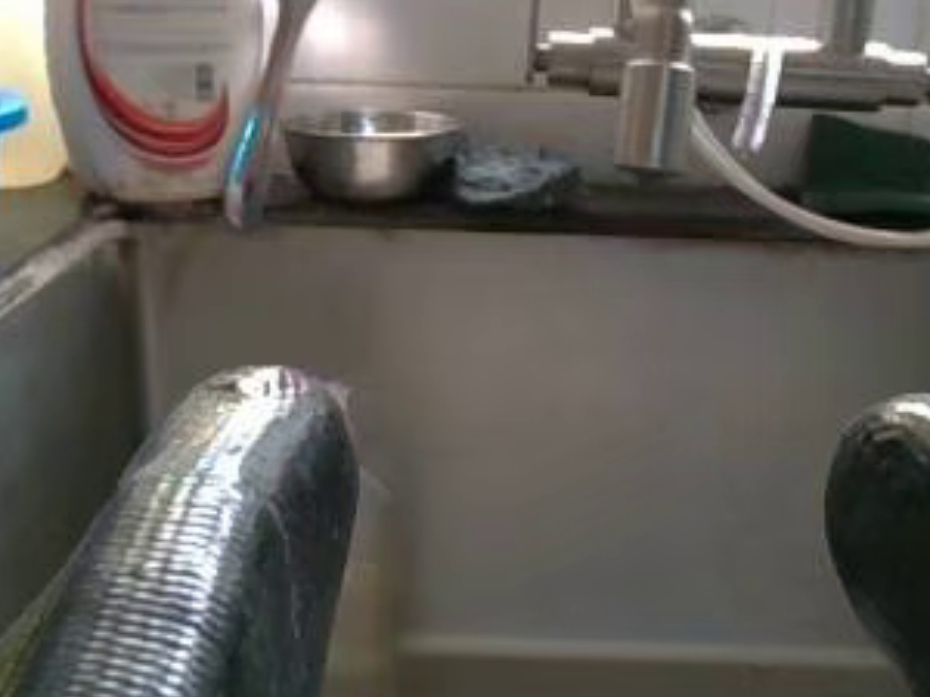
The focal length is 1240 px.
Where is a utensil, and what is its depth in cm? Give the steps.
Pixel: (367, 156)
Edges: (289, 156), (454, 156)
Span in the image = 454 - 289 = 165 px
Physical span ≈ 7.5 cm
Distance = focal length · physical span / span in the image = 1240 · 7.5 / 165 = 56.4 cm
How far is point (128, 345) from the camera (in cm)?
55.8
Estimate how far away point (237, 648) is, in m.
0.064
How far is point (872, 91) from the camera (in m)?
0.561
